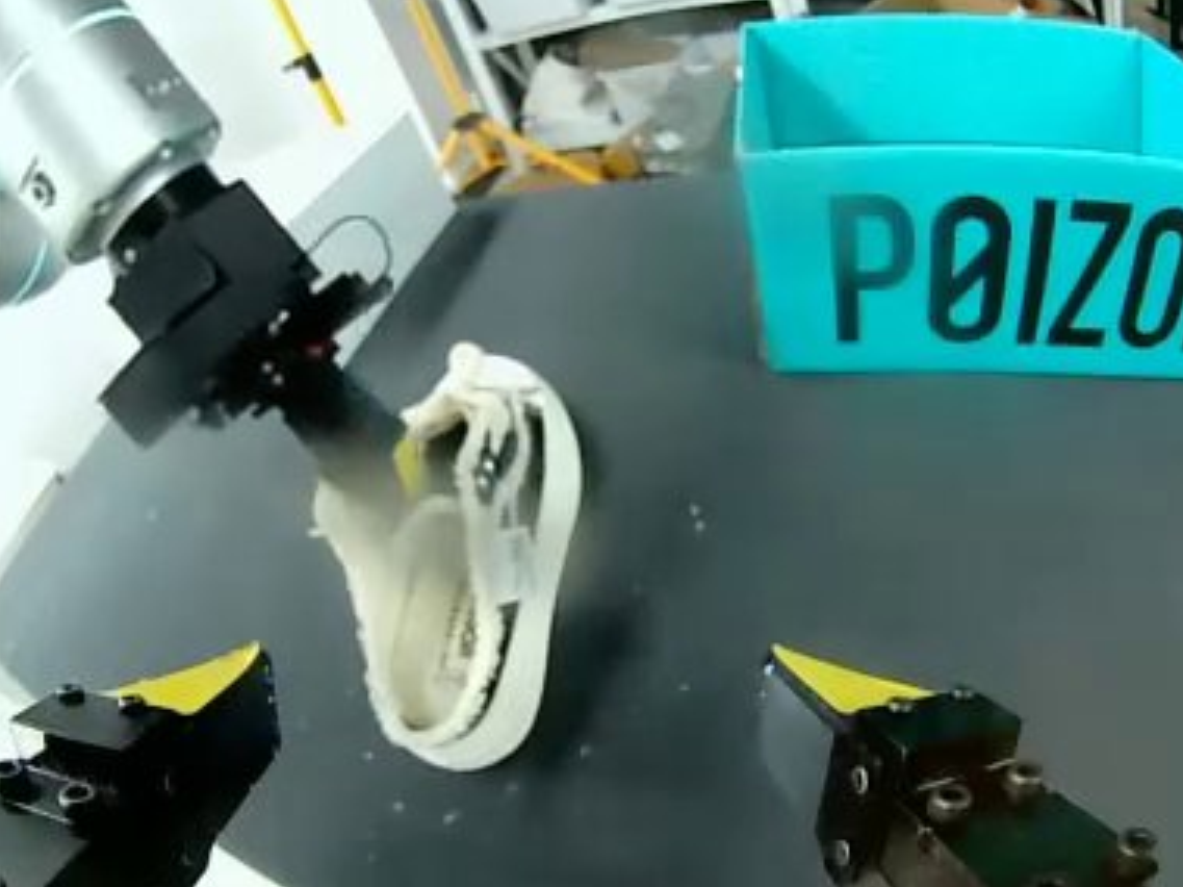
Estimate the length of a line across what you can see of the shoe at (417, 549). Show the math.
Real span: about 12.5 cm
Endpoints: (320, 530), (558, 577)
Span in pixels = sqrt((558 - 320)^2 + (577 - 530)^2) = 243 px
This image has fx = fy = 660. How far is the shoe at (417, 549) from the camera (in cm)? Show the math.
Distance from the camera = focal length * real span / span in pixels = 660 * 12.5 / 243 = 34.0 cm
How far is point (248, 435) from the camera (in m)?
0.576
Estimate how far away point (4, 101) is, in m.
0.182
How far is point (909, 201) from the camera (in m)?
0.286
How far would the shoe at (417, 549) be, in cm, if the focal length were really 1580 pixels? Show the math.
Distance from the camera = focal length * real span / span in pixels = 1580 * 12.5 / 243 = 81.3 cm
